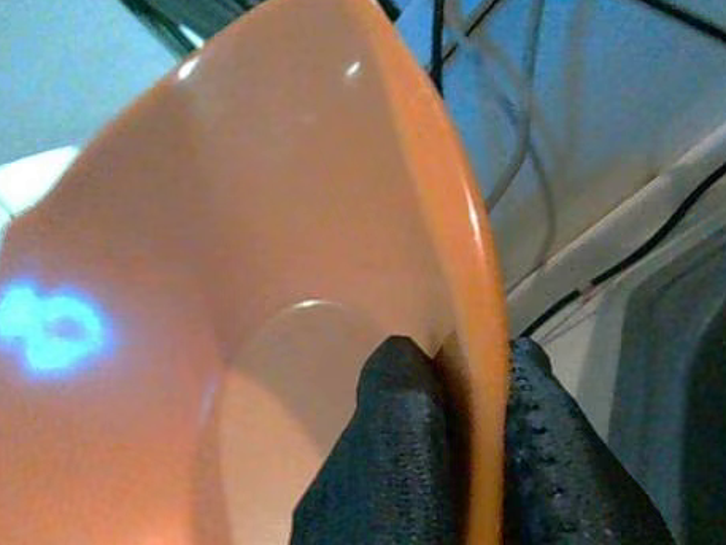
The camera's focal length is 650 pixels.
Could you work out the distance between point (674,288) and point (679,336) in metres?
0.049 m

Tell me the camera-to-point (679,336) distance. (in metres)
0.307 m

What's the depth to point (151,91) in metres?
0.173 m

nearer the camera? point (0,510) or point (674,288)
point (0,510)

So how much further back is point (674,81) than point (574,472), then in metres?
0.327 m

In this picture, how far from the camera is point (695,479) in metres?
0.230 m

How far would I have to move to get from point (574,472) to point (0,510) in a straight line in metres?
0.193 m

